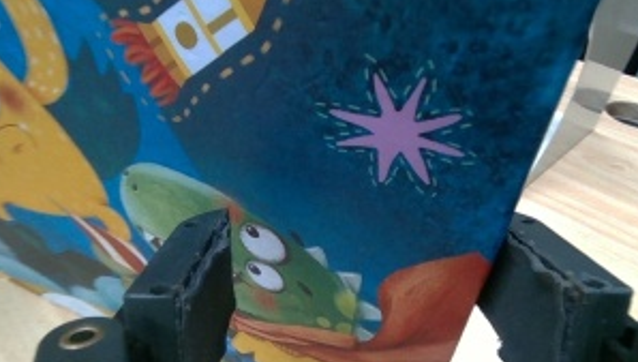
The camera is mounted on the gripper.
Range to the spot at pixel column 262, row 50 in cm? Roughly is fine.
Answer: about 7 centimetres
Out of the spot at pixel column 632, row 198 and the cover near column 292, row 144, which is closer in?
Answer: the cover near column 292, row 144
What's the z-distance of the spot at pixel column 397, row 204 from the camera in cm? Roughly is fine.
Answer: about 8 centimetres
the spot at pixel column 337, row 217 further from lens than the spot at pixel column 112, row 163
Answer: no
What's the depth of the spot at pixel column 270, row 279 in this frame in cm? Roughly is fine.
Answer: about 12 centimetres
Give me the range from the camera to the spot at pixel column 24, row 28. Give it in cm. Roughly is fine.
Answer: about 9 centimetres
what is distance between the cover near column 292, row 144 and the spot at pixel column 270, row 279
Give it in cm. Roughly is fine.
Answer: about 5 centimetres
